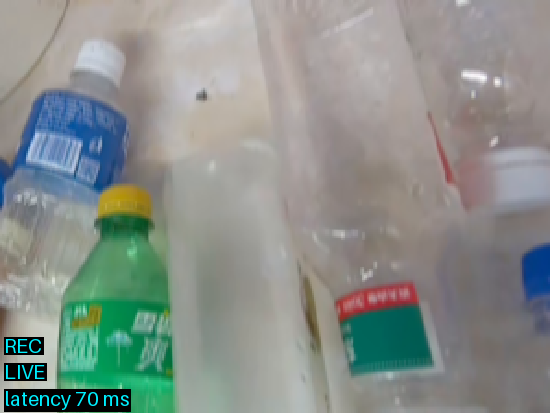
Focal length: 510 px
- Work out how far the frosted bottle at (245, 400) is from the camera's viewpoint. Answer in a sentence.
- The camera is 19.7 centimetres from the frosted bottle at (245, 400).
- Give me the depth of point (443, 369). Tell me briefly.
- Maybe 19.4 centimetres.
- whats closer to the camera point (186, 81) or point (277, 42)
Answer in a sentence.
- Point (277, 42) is closest.
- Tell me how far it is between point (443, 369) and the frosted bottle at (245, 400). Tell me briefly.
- About 6.7 centimetres, straight-line.
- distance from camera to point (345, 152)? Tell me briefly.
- Roughly 21.9 centimetres from the viewpoint.
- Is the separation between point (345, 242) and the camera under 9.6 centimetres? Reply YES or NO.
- NO
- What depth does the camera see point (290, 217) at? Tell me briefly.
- About 22.3 centimetres from the camera.
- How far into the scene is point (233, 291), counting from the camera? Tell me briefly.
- Roughly 21.3 centimetres from the viewpoint.
